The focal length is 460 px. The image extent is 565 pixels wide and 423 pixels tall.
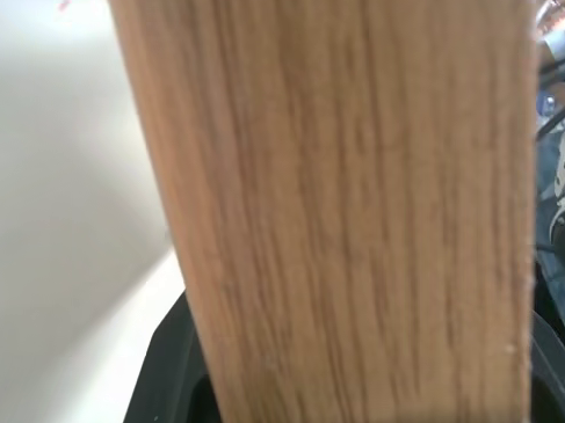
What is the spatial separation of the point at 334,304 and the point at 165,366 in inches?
1.13

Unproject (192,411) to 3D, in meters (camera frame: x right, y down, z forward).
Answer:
(-0.012, 0.027, 0.062)

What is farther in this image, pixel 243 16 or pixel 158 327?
pixel 158 327

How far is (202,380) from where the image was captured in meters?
0.065

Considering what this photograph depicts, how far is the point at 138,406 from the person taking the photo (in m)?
0.063

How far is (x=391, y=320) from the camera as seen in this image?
54 millimetres

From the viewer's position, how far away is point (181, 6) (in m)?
0.046

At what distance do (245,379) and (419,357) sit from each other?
2.1cm

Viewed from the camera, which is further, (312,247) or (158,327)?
(158,327)

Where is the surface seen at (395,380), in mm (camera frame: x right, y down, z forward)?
(14, 21, 56)

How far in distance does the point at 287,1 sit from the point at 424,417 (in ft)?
0.170

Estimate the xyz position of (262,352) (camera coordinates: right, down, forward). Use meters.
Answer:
(-0.002, 0.017, 0.056)

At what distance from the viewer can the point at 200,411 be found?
0.063 m

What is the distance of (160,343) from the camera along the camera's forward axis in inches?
2.78

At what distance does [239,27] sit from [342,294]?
3.2cm

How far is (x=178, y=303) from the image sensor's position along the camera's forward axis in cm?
7.8

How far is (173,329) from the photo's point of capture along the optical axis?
72 mm

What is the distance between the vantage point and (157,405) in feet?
0.204

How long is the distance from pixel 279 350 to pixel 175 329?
23mm

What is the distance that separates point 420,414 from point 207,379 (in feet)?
0.095
